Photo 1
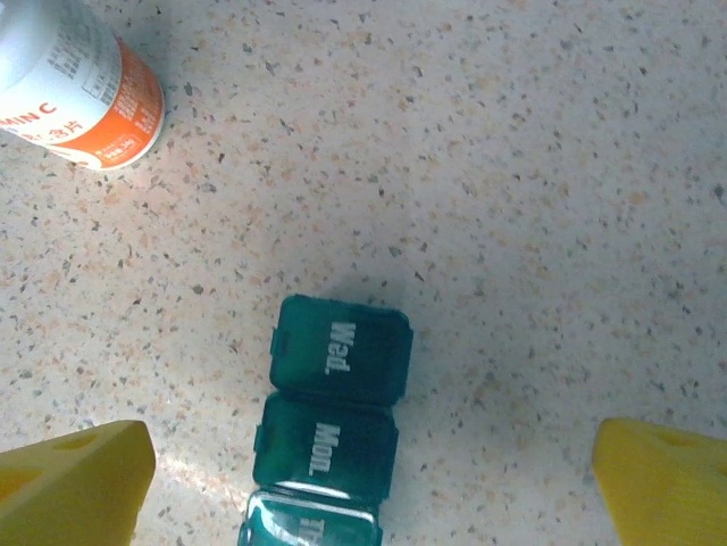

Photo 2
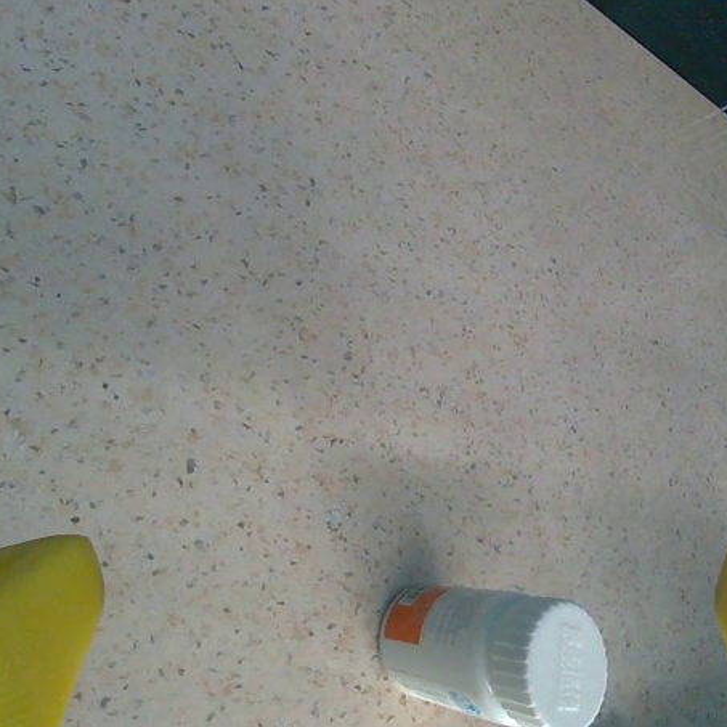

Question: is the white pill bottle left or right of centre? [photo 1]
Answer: Left.

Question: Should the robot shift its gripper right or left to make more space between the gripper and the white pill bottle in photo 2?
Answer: Left.

